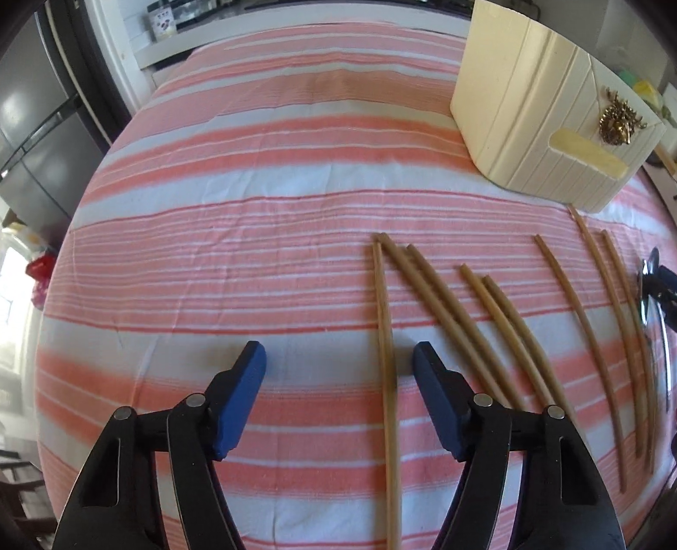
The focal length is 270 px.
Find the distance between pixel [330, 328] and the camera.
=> 121 millimeters
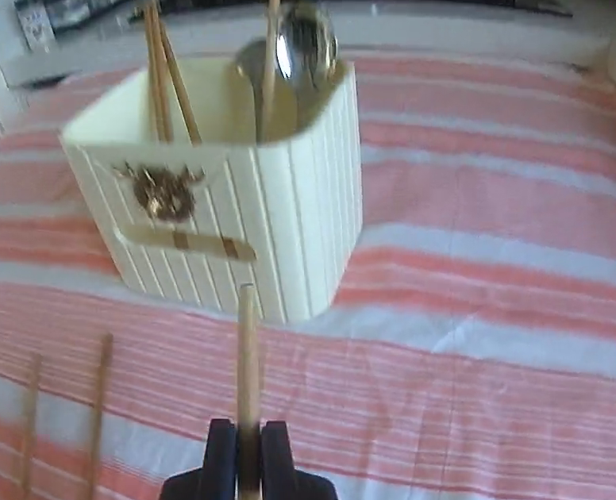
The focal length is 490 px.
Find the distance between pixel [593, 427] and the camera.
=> 223 millimeters
